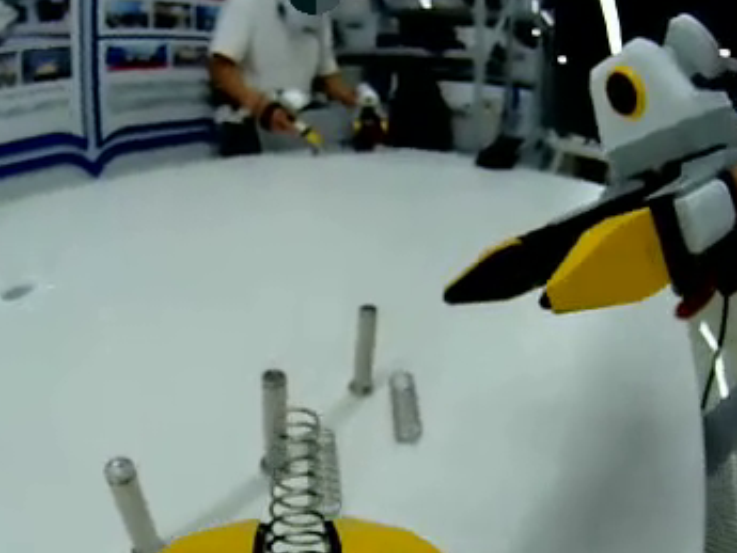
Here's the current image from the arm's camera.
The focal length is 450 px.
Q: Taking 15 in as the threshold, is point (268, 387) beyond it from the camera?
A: No.
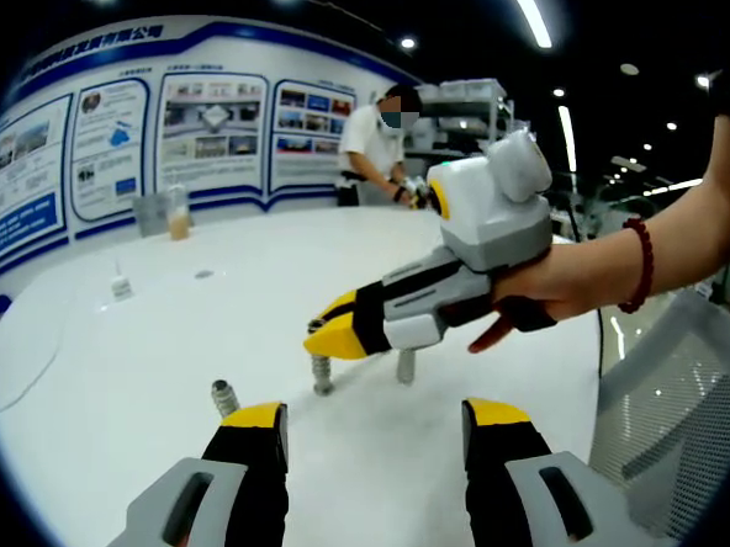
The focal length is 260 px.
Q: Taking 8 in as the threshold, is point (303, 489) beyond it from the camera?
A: No.
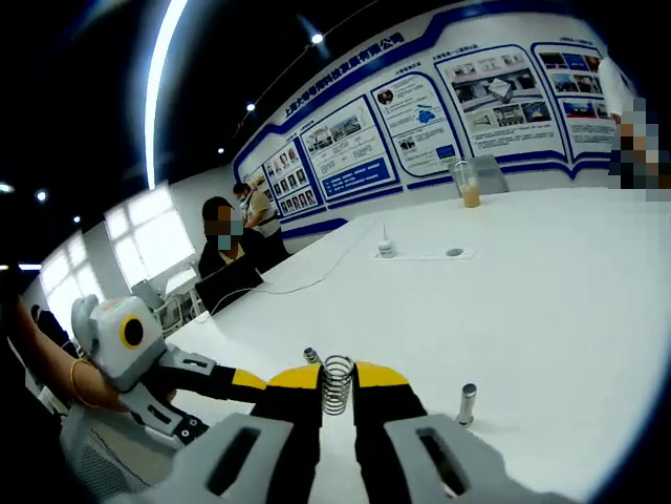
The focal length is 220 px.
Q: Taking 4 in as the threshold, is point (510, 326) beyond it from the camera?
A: Yes.
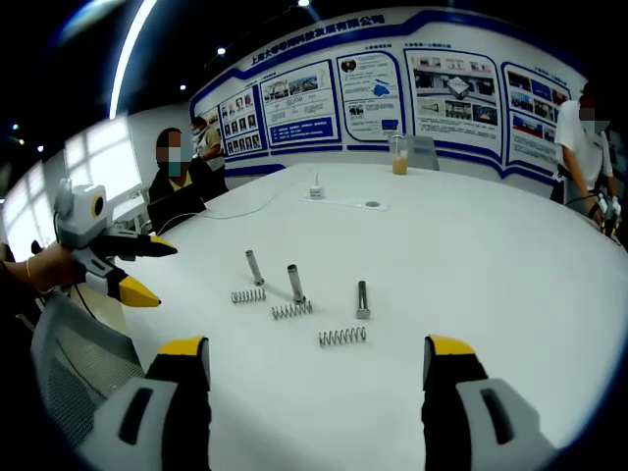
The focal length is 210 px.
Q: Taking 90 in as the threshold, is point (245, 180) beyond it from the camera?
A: Yes.
